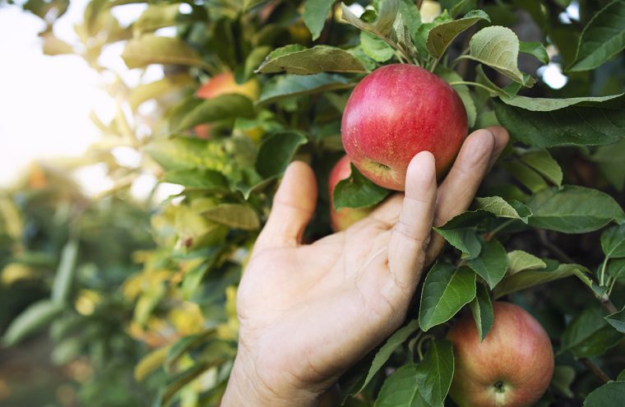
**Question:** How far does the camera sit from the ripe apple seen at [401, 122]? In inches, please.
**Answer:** 16.3 inches or so.

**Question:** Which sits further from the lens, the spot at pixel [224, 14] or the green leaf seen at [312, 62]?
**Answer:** Farther: the spot at pixel [224, 14]

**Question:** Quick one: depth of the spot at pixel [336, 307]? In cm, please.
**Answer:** That's 44.6 centimetres.

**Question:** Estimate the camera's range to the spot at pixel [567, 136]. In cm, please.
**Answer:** Looks like 42.7 centimetres.

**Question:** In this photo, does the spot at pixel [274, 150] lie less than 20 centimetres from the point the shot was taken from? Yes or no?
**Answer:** No.

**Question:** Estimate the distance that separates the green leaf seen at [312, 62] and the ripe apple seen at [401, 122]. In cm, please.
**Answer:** Just about 7.0 centimetres.

